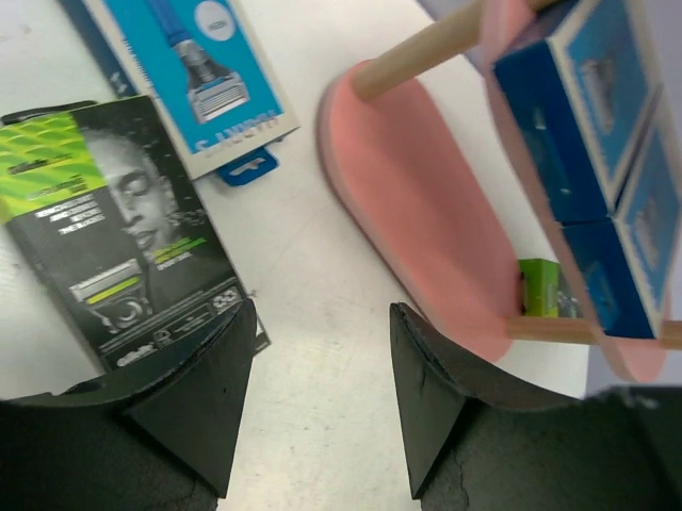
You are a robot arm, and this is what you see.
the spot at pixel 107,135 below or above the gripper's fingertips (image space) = above
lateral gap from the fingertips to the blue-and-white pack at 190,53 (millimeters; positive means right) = -102
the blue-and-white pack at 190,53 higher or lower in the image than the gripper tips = higher
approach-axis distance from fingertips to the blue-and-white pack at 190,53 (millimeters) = 213
